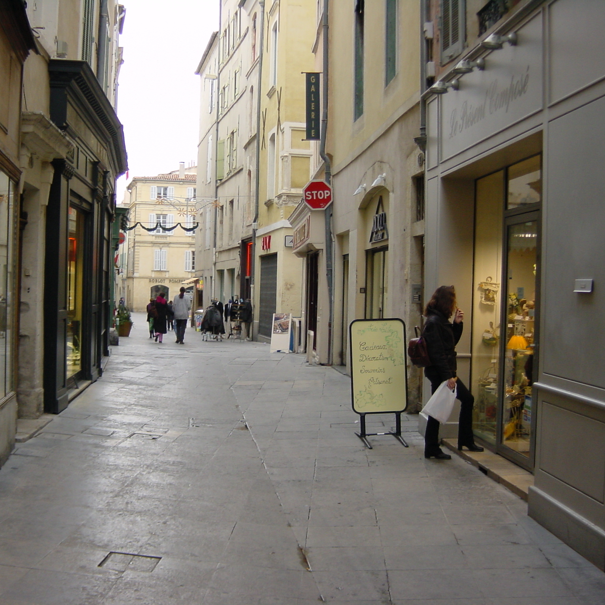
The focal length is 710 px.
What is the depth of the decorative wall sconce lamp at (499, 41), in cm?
581.6
